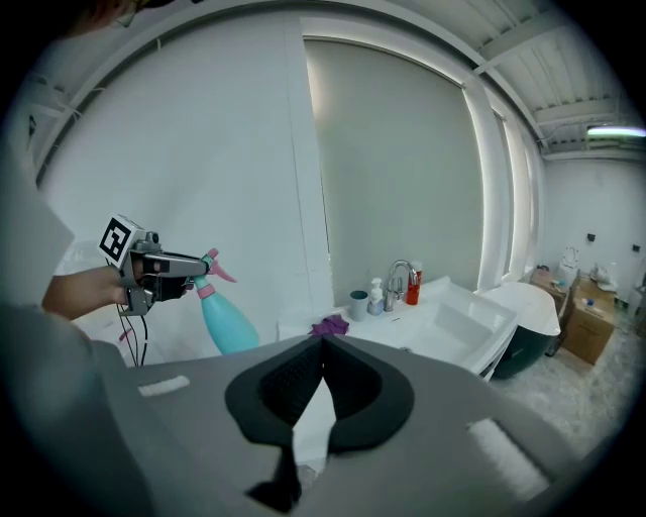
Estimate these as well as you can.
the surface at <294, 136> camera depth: 50 cm
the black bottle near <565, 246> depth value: not in the image
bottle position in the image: <229, 321>
